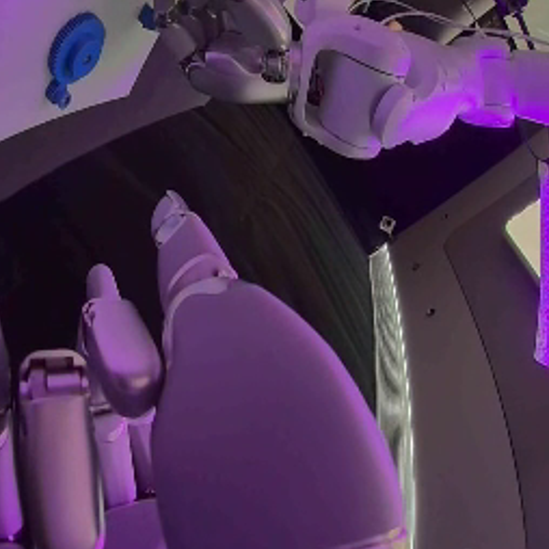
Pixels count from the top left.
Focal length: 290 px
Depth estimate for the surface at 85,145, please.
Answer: 367 millimeters, roughly.
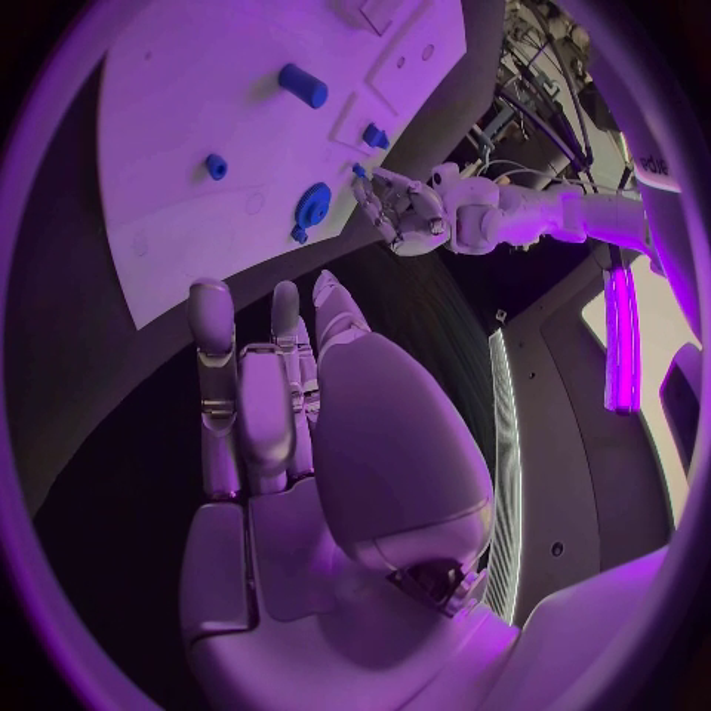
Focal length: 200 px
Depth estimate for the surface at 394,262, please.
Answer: 1415 millimeters, roughly.
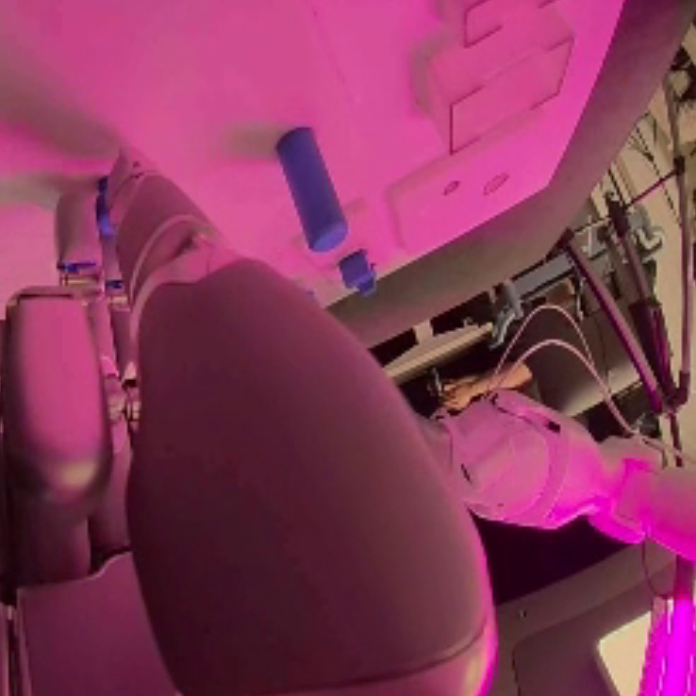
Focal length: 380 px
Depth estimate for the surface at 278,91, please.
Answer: 131 millimeters, roughly.
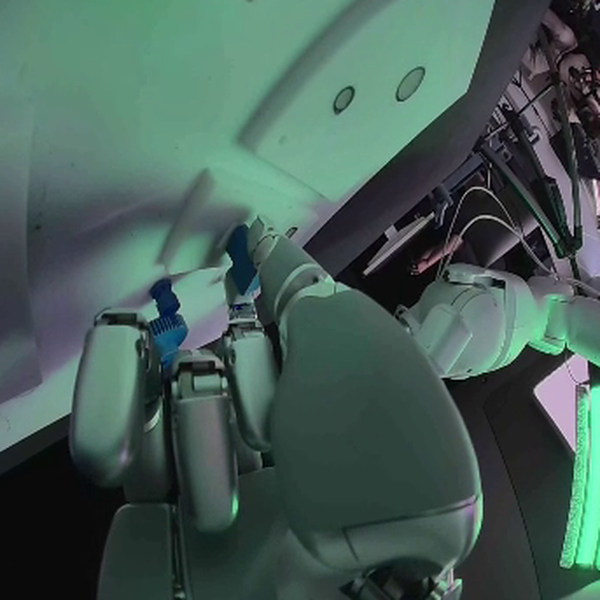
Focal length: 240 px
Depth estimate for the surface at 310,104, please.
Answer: 88 millimeters, roughly.
